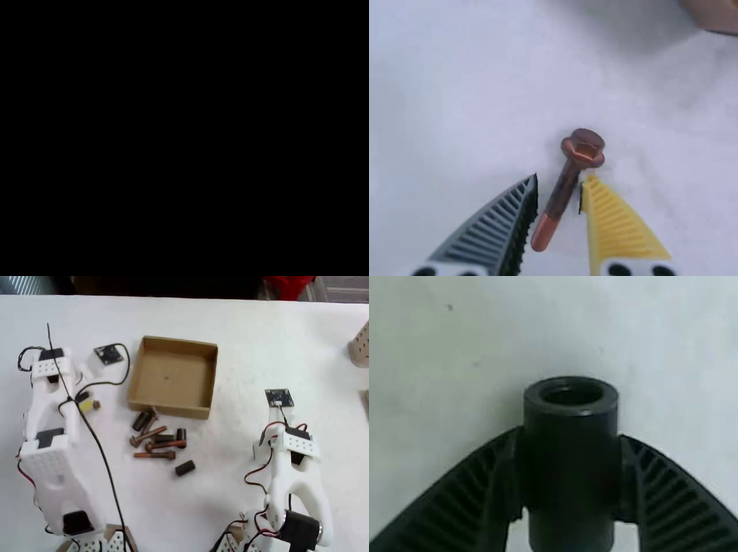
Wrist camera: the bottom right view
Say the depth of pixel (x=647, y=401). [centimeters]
12.3 cm
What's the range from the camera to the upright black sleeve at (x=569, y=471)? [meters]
0.116 m
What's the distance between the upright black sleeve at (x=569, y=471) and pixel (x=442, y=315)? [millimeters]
41 mm
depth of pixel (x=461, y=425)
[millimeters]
126 mm
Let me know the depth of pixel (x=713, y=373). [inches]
4.7 in
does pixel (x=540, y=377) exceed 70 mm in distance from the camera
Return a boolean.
True
